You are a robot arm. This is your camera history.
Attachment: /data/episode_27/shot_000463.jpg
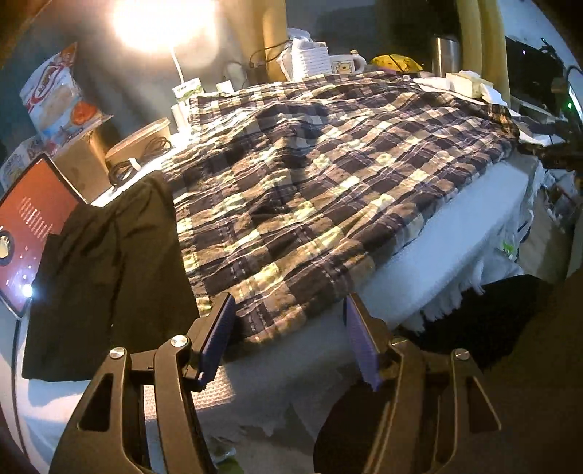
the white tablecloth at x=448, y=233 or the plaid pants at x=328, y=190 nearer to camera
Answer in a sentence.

The closer one is the white tablecloth.

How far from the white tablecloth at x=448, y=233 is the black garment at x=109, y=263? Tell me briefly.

11.6 in

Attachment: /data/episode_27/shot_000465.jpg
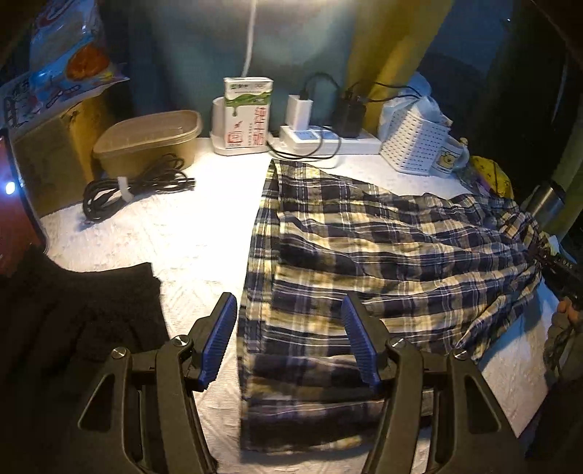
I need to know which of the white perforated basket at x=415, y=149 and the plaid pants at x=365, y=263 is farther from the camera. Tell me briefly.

The white perforated basket.

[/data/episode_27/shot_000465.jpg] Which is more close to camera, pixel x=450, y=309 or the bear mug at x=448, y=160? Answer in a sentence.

Pixel x=450, y=309 is in front.

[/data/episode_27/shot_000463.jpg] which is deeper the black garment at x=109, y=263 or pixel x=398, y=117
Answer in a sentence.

Pixel x=398, y=117 is the more distant one.

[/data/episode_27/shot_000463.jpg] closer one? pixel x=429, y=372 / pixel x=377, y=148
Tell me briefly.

Going with pixel x=429, y=372.

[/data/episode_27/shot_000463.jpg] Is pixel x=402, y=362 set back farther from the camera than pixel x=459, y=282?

no

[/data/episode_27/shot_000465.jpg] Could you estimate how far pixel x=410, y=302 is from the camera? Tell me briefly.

Close to 6.9 in.

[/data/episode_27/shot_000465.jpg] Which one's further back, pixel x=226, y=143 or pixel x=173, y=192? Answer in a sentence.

That would be pixel x=226, y=143.

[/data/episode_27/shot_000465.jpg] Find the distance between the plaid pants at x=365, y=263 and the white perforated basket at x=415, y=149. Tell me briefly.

roughly 10.6 in

